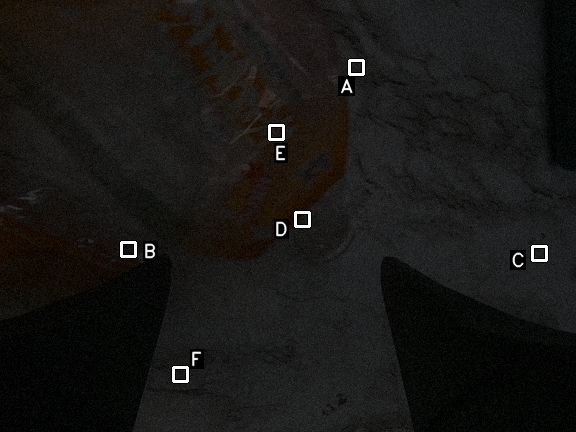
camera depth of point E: 15 centimetres
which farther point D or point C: point C
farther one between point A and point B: point A
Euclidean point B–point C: 33 centimetres
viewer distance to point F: 19 centimetres
